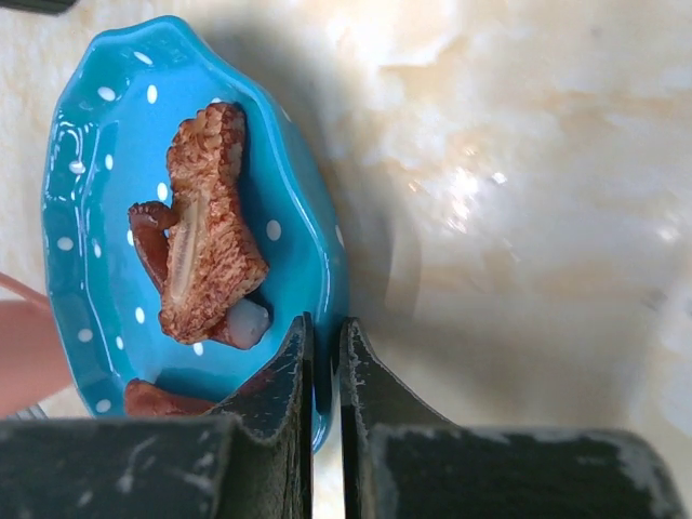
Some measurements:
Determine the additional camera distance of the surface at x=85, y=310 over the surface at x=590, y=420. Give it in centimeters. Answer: 13.8
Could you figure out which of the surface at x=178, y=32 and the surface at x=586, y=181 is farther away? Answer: surface at x=178, y=32
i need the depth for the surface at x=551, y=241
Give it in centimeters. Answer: 11.1
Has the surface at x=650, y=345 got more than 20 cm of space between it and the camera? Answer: No
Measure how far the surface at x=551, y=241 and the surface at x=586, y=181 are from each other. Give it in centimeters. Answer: 1.6
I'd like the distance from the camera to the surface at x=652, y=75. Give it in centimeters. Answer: 9.4
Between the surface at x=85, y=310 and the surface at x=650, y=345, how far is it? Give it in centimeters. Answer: 25.2
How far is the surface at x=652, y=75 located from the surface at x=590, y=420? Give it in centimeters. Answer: 7.7
